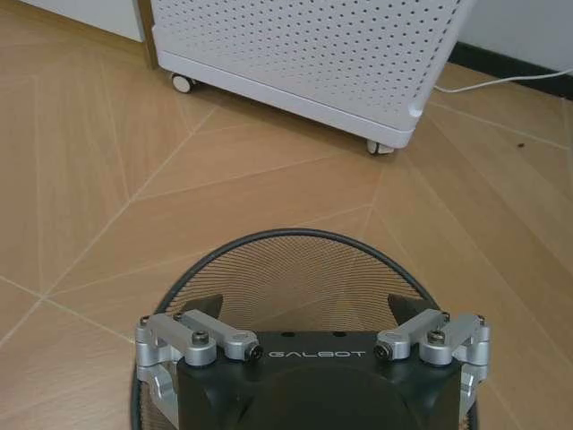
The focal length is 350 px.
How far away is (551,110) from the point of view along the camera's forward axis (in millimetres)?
922

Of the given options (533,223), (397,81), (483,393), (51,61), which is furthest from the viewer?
(51,61)

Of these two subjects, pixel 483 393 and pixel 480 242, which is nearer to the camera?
pixel 483 393

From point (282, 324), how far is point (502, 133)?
736 mm

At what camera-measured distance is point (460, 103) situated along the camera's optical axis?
900 millimetres

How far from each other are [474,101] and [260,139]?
1.924 feet

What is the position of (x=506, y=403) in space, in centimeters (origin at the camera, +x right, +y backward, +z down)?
(31.5, -49.6, 26.3)

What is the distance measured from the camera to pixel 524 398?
0.502 meters

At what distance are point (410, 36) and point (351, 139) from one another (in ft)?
0.900

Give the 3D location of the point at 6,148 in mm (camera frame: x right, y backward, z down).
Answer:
(-530, -659, -136)

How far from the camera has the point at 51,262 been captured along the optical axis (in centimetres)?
53.9

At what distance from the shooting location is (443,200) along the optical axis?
707 millimetres

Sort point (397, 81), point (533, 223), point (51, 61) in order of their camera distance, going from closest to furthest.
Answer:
point (397, 81)
point (533, 223)
point (51, 61)

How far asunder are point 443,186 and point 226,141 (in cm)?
46.4

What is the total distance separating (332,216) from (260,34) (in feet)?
1.146

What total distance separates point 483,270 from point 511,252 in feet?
0.266

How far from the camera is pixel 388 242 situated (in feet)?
2.077

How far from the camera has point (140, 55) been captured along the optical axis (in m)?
0.872

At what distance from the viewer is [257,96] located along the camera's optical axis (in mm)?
714

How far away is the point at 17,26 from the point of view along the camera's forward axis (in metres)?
0.890

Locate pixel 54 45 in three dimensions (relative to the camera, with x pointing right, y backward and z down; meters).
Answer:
(-0.576, -0.863, -0.433)

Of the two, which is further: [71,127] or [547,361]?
[71,127]
